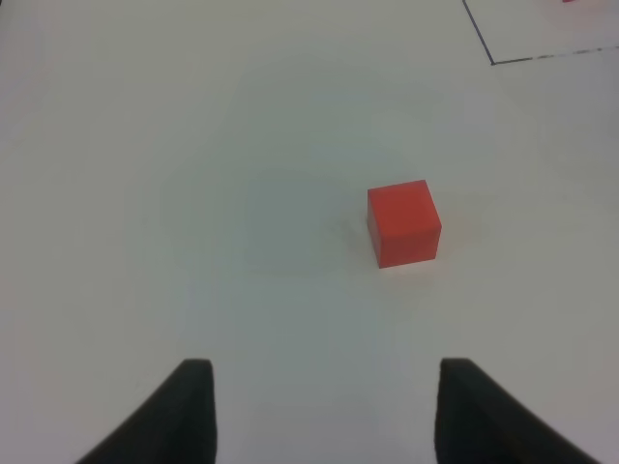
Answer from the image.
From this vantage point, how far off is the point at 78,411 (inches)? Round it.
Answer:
Roughly 14 inches
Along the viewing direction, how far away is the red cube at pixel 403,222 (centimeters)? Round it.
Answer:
Roughly 36 centimeters
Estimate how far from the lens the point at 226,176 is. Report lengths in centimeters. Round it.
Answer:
Roughly 45 centimeters
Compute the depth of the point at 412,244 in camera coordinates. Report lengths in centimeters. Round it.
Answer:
Roughly 37 centimeters
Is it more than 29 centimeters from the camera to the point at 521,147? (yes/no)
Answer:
Yes
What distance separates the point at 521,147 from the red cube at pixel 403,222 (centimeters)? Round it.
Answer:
Roughly 15 centimeters
